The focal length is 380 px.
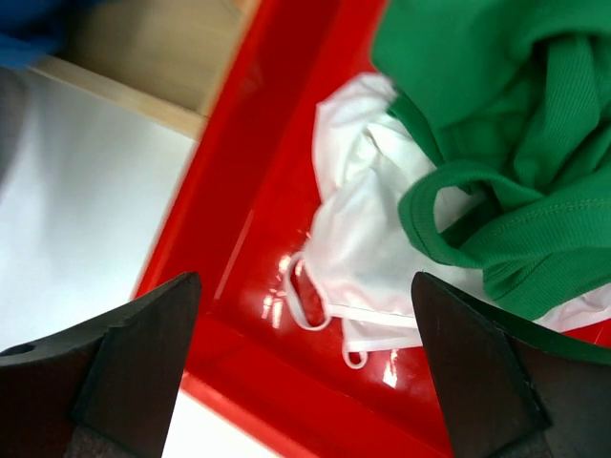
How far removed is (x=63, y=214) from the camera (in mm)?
361

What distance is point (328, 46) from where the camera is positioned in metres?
0.293

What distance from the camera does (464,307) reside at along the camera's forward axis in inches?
4.04

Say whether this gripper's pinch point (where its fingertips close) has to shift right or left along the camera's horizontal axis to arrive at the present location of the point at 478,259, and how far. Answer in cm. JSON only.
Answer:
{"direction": "right", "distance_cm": 8.4}

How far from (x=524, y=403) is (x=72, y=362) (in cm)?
8.8

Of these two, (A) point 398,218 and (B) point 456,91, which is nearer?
(B) point 456,91

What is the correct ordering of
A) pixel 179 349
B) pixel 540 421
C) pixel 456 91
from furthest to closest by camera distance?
pixel 456 91 → pixel 179 349 → pixel 540 421

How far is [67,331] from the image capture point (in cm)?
8.9

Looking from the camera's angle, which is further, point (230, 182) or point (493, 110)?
point (230, 182)

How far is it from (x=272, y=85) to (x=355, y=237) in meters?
0.121

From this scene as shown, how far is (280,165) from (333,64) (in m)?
0.089

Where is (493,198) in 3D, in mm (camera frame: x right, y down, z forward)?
(109, -20, 220)

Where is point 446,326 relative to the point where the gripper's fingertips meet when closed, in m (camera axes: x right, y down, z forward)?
(0.044, 0.009, -0.036)

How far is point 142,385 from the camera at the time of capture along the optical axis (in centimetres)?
9.8

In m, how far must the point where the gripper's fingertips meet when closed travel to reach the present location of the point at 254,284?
0.154

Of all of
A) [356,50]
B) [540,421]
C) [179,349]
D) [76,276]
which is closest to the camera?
[540,421]

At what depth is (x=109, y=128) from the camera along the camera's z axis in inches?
14.04

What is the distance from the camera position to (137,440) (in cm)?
9.6

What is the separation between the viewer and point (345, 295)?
10.02 inches

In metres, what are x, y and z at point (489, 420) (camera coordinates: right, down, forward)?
(0.043, 0.044, 0.088)

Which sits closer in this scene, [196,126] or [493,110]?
[493,110]

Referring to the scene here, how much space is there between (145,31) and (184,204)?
8.49 inches

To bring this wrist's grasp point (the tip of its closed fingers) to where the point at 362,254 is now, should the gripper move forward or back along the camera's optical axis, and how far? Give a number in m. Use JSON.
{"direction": "forward", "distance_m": 0.092}

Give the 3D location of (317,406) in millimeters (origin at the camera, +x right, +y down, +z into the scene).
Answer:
(5, 114, 244)

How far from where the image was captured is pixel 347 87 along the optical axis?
0.267m

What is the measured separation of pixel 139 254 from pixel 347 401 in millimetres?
218

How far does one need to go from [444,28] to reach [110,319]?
18.5 centimetres
